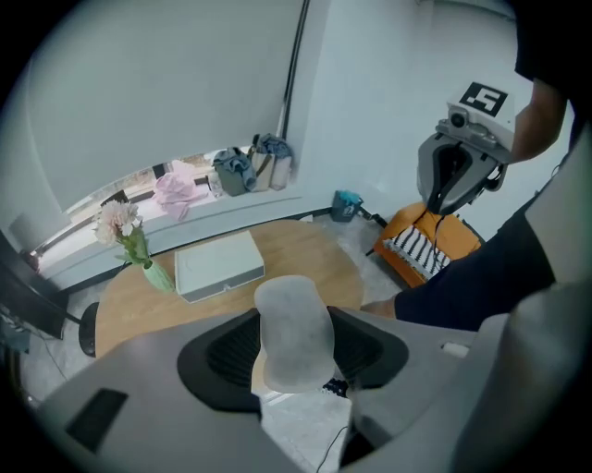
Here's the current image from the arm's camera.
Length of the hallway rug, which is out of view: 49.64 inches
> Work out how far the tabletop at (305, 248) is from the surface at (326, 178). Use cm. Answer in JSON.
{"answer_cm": 86.6}
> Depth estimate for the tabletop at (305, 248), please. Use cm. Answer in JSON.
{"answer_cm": 54.9}
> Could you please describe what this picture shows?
A gripper holds a translucent, pale object above a round-edged wooden table with a white box and a vase of flowers, while a person stands at the right near another handheld gripper and a window ledge with cloth items is in the background.
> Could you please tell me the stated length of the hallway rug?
The hallway rug's stated length is 49.64 inches.
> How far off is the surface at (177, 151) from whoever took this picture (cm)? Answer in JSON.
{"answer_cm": 65.7}
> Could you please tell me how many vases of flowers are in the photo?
Just one vase.
